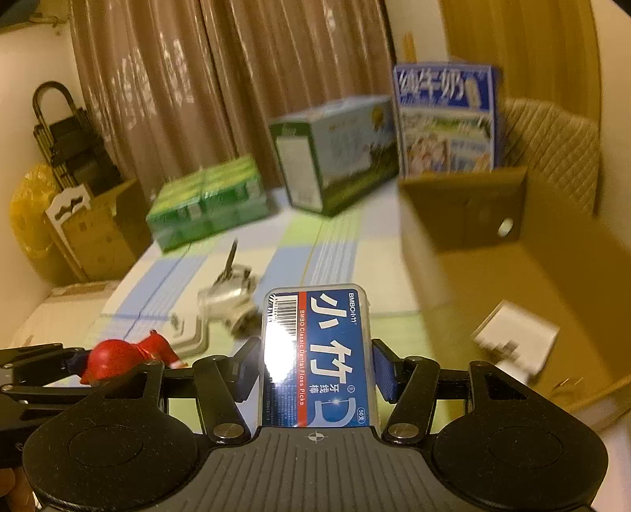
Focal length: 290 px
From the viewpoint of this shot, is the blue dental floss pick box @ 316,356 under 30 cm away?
yes
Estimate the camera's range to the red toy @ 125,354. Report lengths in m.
0.149 m or so.
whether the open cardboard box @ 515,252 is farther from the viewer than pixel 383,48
no
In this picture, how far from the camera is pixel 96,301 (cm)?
Its depth is about 103.9 cm.
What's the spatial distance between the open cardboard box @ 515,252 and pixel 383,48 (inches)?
Somewhere around 48.7 in.
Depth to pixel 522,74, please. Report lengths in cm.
I'd estimate 49.6 cm.
